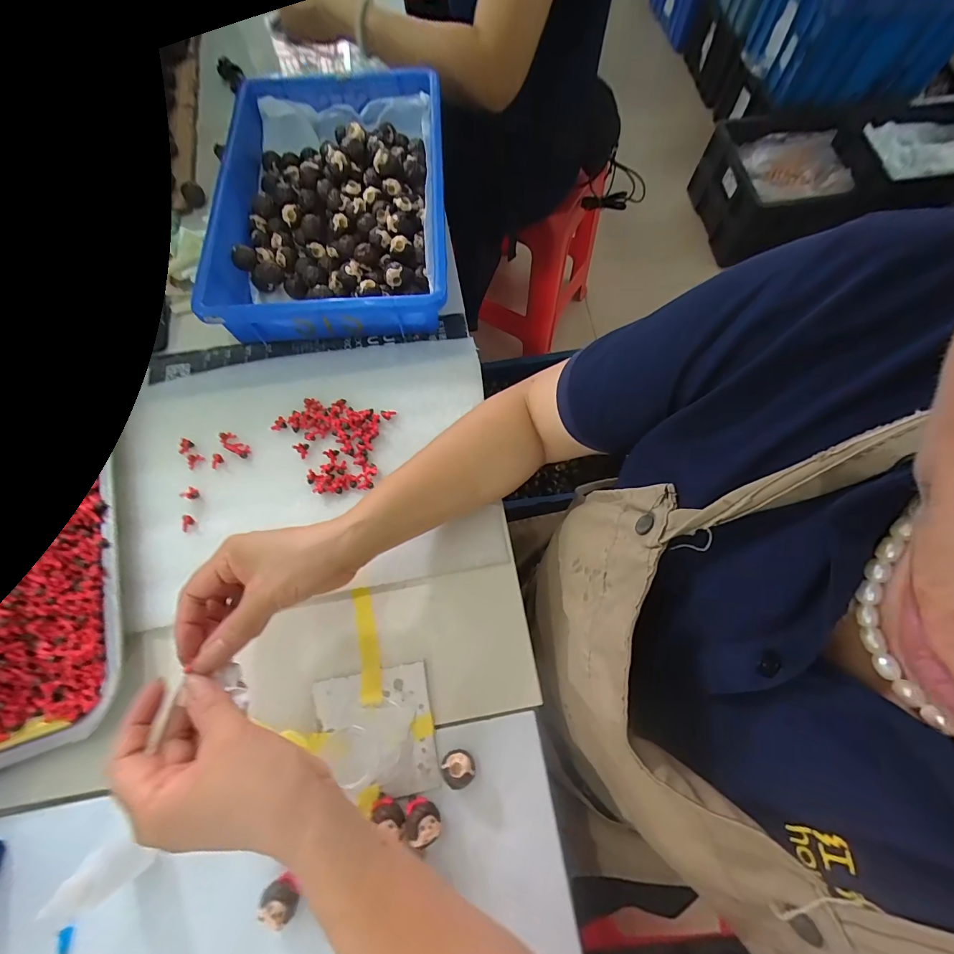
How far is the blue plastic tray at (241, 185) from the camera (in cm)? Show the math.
Endpoints: (318, 75), (318, 339)
True span ~ 30.7 cm
Span in pixels = 339 - 75 = 264 px
Focal length ~ 410 px
Distance from the camera = focal length * true span / span in pixels = 410 * 30.7 / 264 = 47.7 cm
